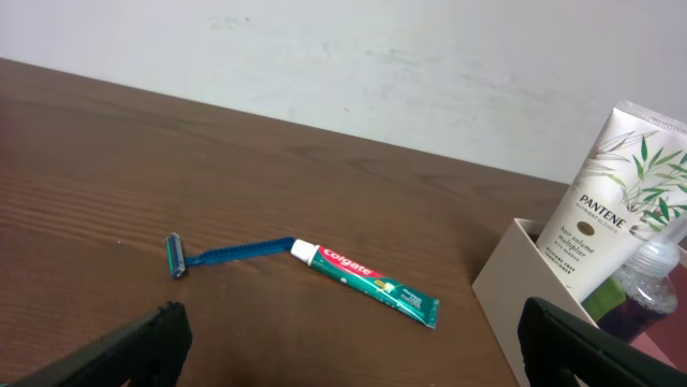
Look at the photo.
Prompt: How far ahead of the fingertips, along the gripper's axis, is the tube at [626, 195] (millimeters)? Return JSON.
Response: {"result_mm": 139}

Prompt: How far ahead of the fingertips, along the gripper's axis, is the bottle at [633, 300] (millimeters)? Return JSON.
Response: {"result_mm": 124}

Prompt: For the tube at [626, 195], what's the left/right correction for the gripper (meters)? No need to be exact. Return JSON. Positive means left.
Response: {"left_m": -0.19}

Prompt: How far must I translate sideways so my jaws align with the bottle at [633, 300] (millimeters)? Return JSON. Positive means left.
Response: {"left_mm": -212}

